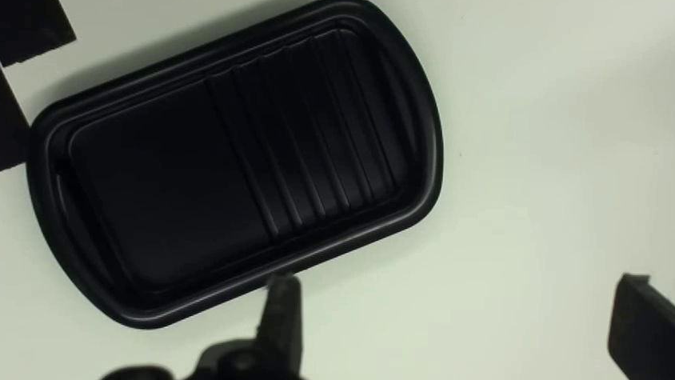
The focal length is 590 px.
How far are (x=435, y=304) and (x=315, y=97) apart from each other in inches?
6.67

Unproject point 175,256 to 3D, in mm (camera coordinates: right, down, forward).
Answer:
(-109, 45, 393)

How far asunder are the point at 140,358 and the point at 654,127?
397mm

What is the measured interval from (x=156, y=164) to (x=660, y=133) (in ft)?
1.146

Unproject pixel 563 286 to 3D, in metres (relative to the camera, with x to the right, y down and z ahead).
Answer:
(0.166, 0.071, 0.427)

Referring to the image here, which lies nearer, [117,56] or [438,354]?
[117,56]

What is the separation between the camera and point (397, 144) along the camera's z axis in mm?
397

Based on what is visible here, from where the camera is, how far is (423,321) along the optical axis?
42.0 centimetres

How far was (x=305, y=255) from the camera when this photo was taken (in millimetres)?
383

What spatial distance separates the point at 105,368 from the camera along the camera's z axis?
403 millimetres

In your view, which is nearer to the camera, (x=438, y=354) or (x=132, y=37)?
(x=132, y=37)

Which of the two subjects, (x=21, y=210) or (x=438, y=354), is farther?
(x=438, y=354)

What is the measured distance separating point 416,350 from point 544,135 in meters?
0.178

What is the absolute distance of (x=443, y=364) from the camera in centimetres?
42.5

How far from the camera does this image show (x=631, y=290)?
14.9cm

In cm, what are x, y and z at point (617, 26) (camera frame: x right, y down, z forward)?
(19.2, -11.1, 40.9)

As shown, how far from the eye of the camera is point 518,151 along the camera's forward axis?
0.412 meters

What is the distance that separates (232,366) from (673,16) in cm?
42.1

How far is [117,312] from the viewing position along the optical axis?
0.375 metres

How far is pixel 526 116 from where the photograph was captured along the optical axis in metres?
0.410

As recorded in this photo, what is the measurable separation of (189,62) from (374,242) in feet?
0.554
